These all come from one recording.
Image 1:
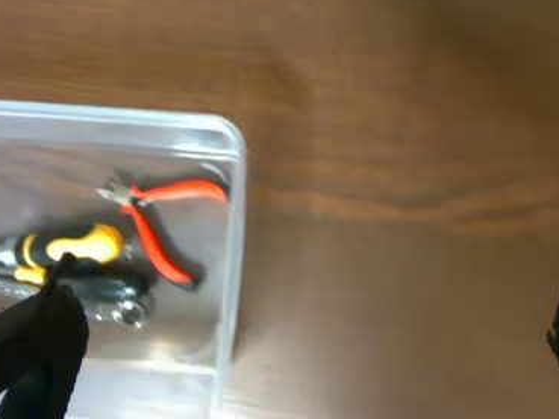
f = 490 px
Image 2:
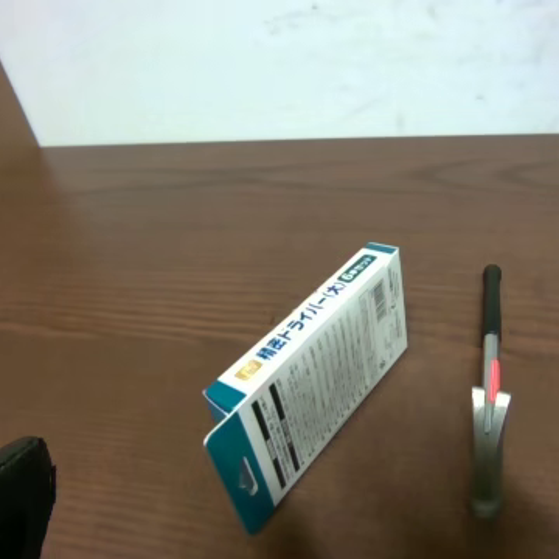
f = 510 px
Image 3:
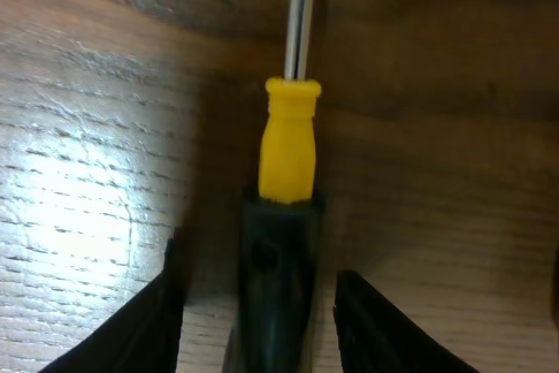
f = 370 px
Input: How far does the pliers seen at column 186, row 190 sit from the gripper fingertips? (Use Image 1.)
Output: 0.298 meters away.
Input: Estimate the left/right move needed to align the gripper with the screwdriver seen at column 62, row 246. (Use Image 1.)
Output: 0.184 meters to the left or so.
